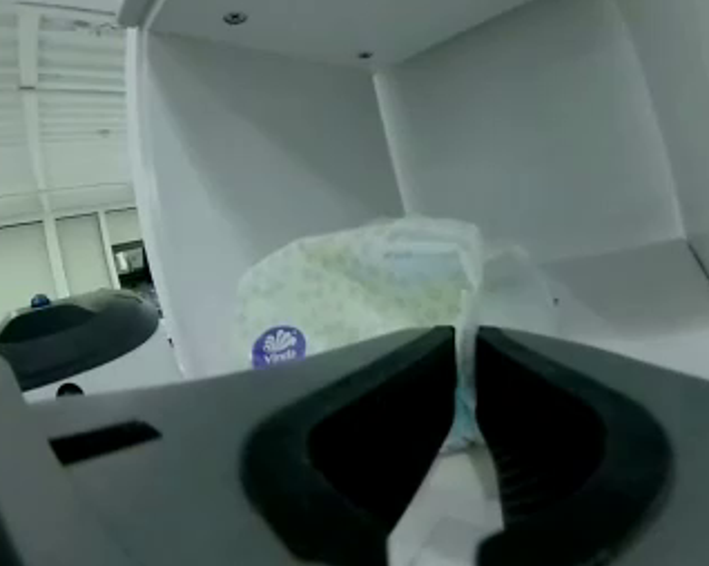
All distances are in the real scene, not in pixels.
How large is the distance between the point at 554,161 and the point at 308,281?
0.709ft

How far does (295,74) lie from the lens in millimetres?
252

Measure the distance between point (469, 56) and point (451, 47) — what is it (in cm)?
2.2

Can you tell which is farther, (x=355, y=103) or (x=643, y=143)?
(x=355, y=103)

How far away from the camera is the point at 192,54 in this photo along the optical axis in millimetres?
196

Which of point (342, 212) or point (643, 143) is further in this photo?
point (342, 212)

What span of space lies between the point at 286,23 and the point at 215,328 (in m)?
0.20

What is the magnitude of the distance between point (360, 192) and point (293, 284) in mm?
165

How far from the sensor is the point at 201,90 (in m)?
0.20

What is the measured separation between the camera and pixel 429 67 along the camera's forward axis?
277mm

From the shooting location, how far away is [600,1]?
14.5cm

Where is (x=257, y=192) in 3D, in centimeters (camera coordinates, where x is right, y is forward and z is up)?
(-7.0, 23.9, 5.9)

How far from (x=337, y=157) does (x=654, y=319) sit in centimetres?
26.4

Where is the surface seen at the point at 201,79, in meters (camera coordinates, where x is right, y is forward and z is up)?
(-0.112, 0.204, 0.126)

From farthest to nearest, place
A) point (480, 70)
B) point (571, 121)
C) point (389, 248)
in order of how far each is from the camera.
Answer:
1. point (480, 70)
2. point (571, 121)
3. point (389, 248)

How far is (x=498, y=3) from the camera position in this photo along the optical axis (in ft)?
0.61

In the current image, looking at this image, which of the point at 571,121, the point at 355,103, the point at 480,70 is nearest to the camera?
the point at 571,121

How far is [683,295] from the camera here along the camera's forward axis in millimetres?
121

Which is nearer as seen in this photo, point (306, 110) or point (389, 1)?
point (389, 1)

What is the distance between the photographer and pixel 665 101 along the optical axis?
115 mm

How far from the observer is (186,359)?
0.712 feet

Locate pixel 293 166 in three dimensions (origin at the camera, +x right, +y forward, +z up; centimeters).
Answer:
(-5.0, 25.8, 8.7)

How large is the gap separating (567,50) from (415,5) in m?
0.13
